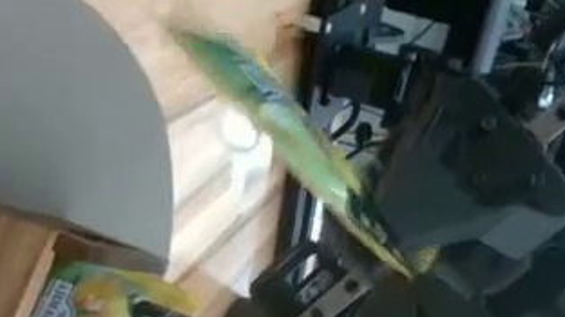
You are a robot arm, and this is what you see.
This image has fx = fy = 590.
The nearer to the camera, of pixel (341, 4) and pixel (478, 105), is pixel (478, 105).
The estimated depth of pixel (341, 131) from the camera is 64 cm.
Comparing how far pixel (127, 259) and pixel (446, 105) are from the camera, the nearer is pixel (446, 105).
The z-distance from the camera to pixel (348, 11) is 57 cm.
